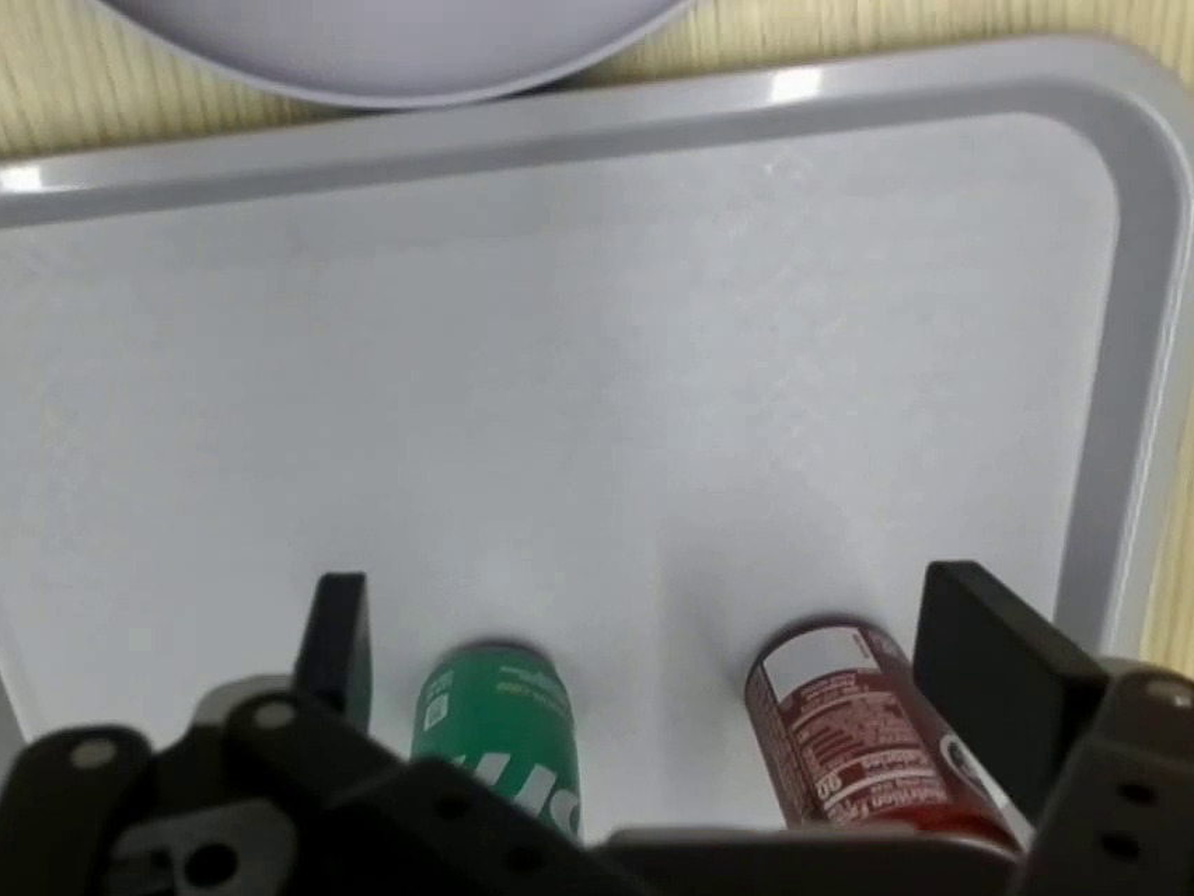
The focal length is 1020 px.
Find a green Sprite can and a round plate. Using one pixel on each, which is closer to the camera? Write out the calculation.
Green Sprite can: at (495, 713), depth ≈ 32.6 cm
Round plate: at (370, 53), depth ≈ 27.5 cm
Compare the depths: 27.5 < 32.6
Closer to the camera: round plate
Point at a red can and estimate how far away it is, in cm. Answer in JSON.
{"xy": [869, 762], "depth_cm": 28.9}
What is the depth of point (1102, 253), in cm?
29.7
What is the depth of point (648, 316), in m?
0.31
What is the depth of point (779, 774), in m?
0.32
